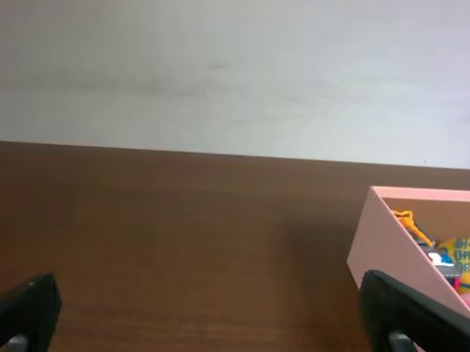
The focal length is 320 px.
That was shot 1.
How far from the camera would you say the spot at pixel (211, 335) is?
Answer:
~276 mm
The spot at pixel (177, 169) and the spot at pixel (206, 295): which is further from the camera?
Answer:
the spot at pixel (177, 169)
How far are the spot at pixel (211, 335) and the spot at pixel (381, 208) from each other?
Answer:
~197 mm
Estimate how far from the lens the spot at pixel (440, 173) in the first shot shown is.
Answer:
~613 mm
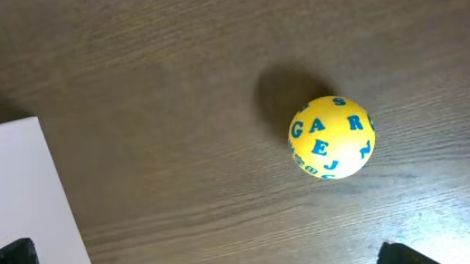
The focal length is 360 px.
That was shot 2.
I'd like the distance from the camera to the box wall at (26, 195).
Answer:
~282 mm
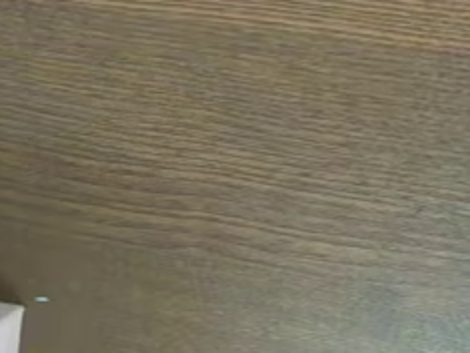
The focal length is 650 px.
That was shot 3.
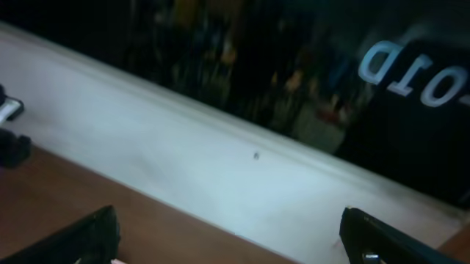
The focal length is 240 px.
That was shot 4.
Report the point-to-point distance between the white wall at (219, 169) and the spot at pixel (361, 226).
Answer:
~655 mm
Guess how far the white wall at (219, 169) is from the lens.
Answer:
~726 mm
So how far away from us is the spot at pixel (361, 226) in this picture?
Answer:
~82 mm
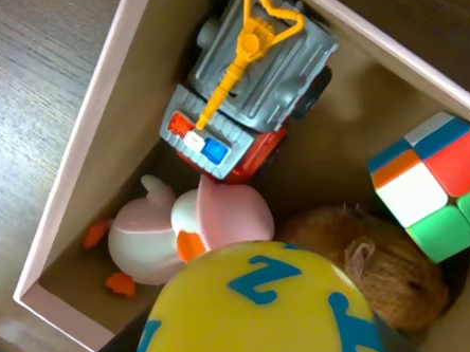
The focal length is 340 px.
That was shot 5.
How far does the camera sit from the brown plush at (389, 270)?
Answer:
~159 mm
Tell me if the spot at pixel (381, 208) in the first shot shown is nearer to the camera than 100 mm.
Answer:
nope
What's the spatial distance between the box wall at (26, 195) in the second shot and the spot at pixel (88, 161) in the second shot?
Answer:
~66 mm
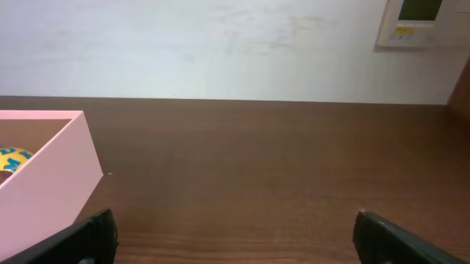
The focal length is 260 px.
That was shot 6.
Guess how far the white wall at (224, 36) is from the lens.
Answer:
~553 mm
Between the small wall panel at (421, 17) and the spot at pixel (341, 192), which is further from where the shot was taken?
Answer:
the small wall panel at (421, 17)
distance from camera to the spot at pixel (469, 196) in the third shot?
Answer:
~286 mm
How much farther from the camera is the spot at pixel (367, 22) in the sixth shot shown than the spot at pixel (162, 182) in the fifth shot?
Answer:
318 mm
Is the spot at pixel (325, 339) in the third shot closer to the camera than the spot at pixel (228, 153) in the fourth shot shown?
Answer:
yep
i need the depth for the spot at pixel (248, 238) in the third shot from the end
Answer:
~818 mm
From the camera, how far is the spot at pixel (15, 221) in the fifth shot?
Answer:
~306 mm
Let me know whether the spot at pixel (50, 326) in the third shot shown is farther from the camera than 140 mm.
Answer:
yep
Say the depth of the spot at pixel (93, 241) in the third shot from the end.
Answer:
~77 mm
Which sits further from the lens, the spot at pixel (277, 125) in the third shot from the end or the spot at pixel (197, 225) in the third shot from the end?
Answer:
the spot at pixel (197, 225) in the third shot from the end
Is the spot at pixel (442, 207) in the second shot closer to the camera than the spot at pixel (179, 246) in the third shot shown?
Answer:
nope
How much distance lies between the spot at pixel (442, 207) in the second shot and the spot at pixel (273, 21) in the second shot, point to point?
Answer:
~228 mm
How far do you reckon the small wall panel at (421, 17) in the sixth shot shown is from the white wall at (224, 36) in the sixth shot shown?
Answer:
~415 mm
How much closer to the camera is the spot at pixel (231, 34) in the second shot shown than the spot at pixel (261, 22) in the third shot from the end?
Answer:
246 mm
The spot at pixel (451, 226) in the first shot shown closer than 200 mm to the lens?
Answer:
nope
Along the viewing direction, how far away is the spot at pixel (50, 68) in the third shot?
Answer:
~294 mm
